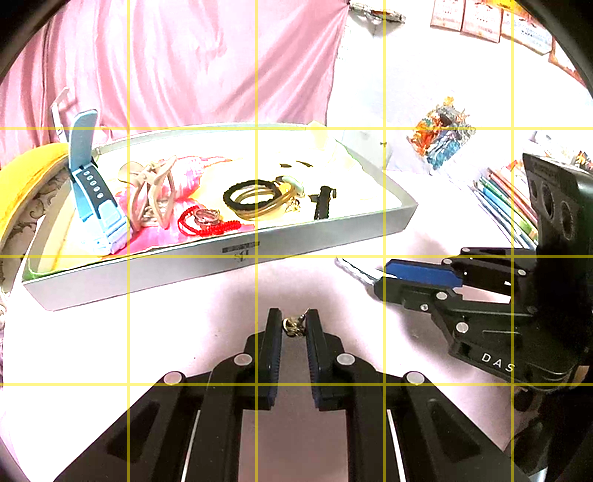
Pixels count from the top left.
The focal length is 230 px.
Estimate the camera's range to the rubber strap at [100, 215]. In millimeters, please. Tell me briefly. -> Its depth is about 111 mm.
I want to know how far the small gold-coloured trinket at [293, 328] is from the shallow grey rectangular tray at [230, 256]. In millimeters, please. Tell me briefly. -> My estimate is 57 mm.
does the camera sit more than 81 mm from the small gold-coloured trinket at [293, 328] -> yes
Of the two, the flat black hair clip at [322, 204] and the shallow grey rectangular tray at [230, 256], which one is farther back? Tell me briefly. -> That would be the flat black hair clip.
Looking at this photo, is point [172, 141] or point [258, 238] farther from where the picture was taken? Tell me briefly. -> The farther one is point [172, 141].
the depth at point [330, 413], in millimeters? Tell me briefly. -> Around 102 mm.
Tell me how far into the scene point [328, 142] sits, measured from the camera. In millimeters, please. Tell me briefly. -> The camera is 307 mm from point [328, 142].
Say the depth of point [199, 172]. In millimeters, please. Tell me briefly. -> 227 mm or so.
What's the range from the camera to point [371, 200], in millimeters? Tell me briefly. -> The depth is 242 mm.
